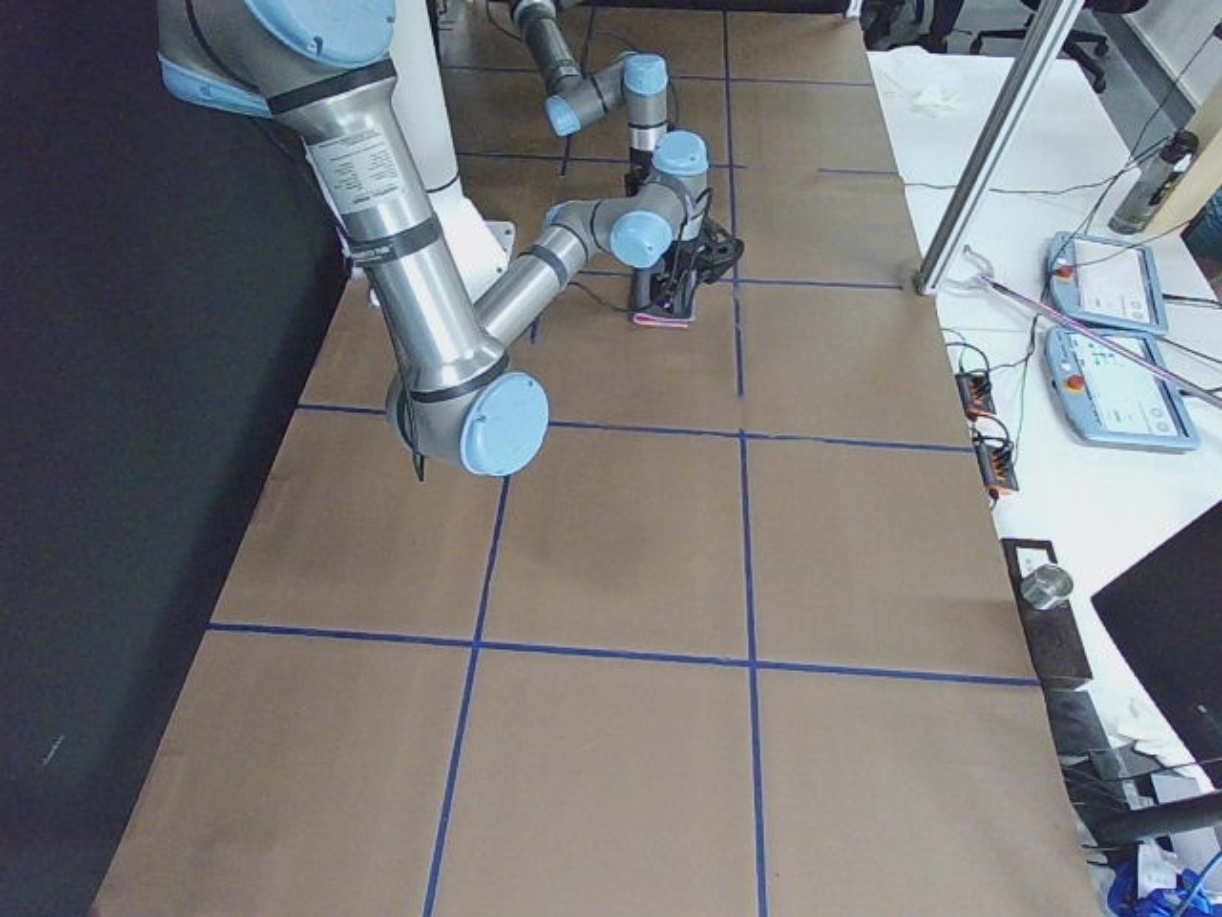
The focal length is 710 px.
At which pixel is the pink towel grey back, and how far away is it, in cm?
(646, 318), 139.1 cm
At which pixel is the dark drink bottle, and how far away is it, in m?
(1179, 146), 1.562 m
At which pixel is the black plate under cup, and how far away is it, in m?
(1054, 639), 1.064 m
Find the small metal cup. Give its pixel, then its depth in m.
(1045, 587), 1.080 m
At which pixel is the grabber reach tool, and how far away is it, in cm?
(980, 270), 162.6 cm
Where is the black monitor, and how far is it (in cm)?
(1165, 608), 87.8 cm
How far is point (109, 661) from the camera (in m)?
0.975
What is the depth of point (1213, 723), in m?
0.864
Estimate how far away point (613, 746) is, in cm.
94.2
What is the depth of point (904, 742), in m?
0.943
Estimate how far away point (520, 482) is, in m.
1.182
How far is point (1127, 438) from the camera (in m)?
1.326
